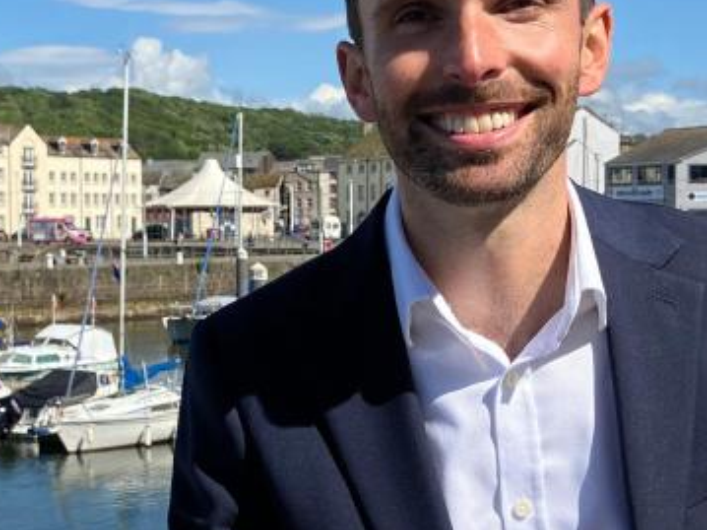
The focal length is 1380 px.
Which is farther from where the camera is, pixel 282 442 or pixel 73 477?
pixel 73 477

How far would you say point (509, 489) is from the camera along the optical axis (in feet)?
6.21

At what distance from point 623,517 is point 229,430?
55 centimetres

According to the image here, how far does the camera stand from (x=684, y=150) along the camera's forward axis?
73059mm

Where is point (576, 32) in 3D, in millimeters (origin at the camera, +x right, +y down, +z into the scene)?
(307, -322, 1935)

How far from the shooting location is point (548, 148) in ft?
6.23

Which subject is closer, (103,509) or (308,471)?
(308,471)

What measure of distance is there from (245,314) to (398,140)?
0.33 m

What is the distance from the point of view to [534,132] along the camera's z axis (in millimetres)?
1876

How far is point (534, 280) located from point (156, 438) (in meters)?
29.1

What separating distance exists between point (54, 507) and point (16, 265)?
3933 cm

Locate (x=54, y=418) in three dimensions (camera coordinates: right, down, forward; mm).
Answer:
(-6525, 3350, 29845)

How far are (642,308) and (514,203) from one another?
226 mm

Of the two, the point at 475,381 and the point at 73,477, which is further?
the point at 73,477

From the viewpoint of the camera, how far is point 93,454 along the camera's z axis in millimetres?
29505

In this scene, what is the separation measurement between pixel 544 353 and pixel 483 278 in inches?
5.6

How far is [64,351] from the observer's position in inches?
1555

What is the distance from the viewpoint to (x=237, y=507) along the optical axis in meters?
1.90

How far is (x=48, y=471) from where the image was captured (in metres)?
28.0

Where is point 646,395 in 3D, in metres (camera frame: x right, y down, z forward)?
(0.39, 0.17, 1.89)

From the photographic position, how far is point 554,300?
201 cm
